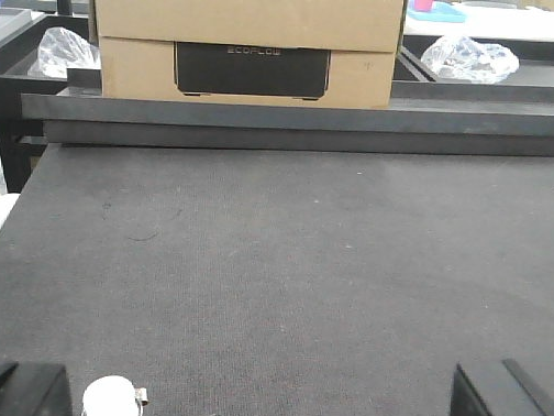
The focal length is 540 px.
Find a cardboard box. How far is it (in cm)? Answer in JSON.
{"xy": [324, 54], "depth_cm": 85.6}
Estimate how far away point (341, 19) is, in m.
0.832
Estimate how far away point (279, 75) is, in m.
0.863
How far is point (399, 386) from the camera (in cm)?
50.0
